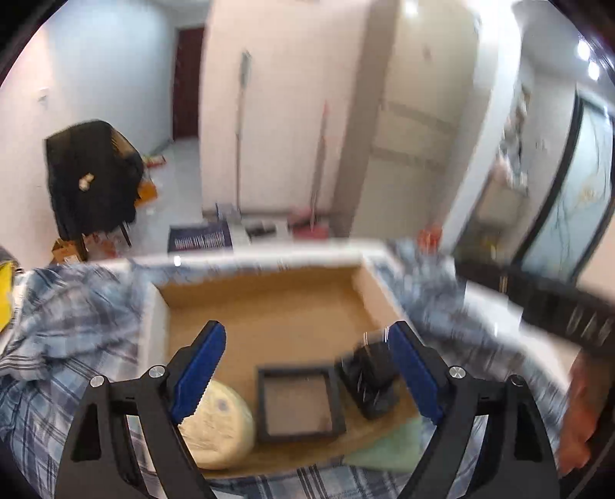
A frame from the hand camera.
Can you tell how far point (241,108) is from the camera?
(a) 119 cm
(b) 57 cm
a
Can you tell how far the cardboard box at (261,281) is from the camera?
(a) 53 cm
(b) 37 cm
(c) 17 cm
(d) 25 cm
d
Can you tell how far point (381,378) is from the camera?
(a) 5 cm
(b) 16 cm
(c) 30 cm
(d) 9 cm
b
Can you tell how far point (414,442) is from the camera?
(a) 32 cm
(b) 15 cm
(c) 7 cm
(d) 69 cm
b
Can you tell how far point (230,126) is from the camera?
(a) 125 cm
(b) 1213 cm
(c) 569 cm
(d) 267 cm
a
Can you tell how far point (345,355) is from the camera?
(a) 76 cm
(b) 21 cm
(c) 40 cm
b
